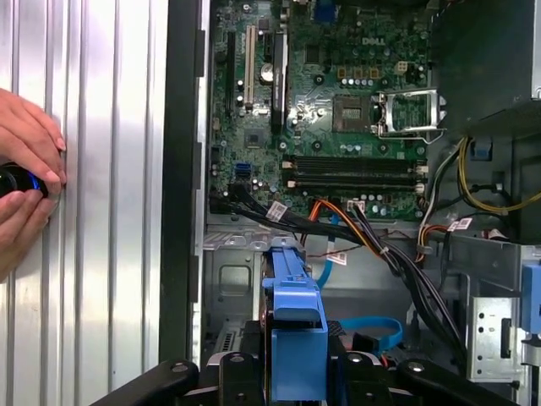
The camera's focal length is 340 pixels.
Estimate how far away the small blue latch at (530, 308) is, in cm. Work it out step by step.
Real size ≈ 4.6 cm
Edges: (530, 266), (530, 332)
Apparent size = 332 - 266 = 66 px
Depth = focal length · real size / apparent size = 340 · 4.6 / 66 = 23.7 cm
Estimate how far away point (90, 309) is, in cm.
39.5
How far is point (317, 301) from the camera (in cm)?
12.9
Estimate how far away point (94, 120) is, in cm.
39.6
